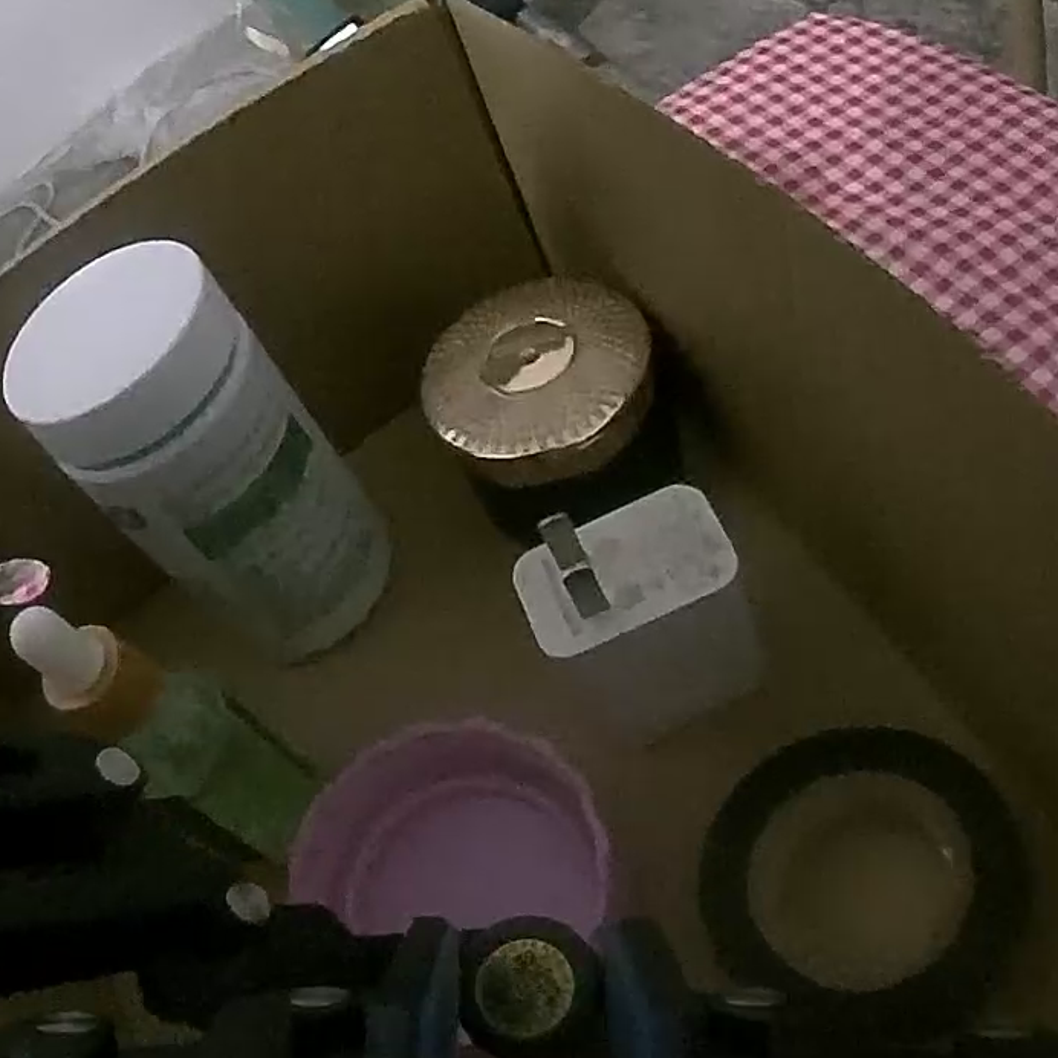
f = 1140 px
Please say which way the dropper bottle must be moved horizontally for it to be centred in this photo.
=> right
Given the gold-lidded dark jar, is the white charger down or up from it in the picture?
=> down
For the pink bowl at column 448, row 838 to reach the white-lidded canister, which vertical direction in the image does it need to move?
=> up
